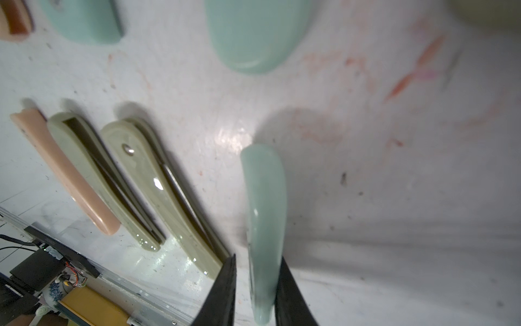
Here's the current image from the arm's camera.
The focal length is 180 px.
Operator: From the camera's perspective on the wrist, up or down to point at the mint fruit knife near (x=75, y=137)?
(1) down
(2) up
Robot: (2) up
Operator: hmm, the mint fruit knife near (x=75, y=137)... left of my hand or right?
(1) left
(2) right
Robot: (1) left
